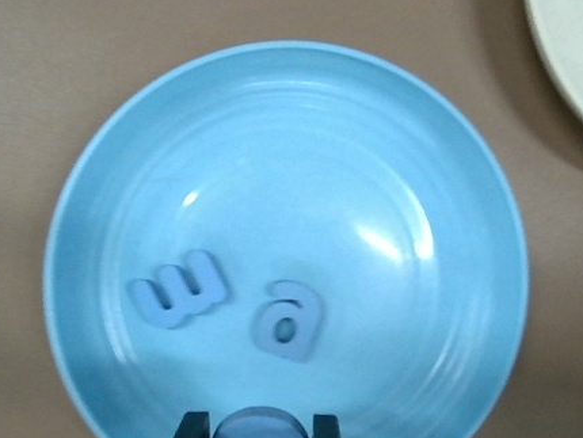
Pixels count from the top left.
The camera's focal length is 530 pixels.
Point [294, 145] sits 230 millimeters from the camera.
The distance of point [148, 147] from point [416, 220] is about 119 millimeters.
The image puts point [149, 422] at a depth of 213 millimeters.
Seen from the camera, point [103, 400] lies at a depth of 207 millimeters.
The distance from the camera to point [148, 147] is 218 millimeters.
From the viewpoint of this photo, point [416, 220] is 233 millimeters away.
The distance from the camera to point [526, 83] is 248 millimeters.
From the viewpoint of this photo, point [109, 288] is 219 millimeters away.
